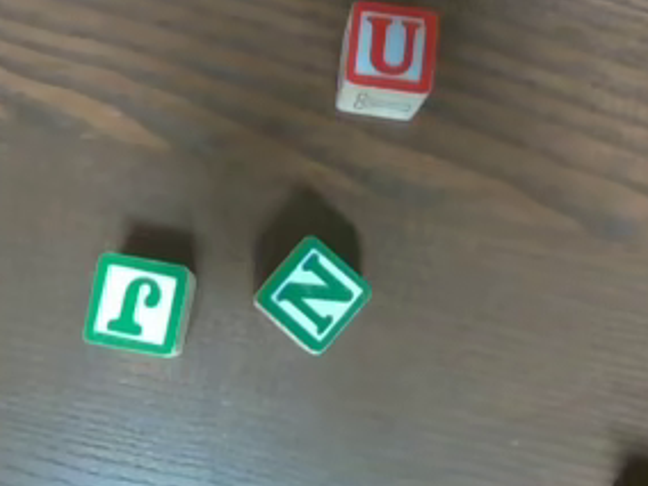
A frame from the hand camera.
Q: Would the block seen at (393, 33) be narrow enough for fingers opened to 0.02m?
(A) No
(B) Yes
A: (A) No
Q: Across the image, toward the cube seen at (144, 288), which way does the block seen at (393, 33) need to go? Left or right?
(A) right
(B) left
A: (B) left
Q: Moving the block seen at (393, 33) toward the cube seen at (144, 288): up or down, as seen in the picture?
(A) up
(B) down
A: (B) down
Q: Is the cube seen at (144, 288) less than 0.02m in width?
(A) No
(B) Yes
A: (A) No
